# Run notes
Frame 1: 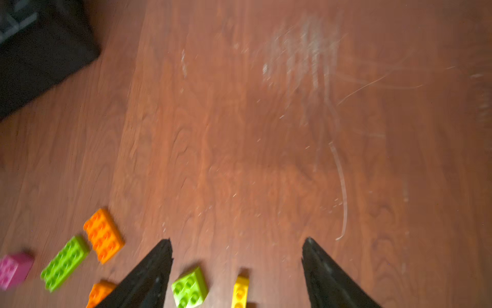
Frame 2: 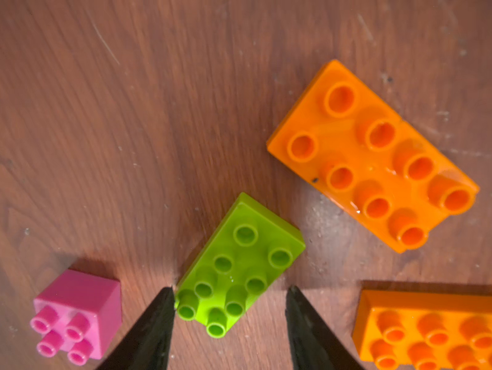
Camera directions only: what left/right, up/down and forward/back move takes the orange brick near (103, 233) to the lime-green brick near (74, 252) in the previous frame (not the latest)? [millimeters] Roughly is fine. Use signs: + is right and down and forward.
(-45, 28, 3)
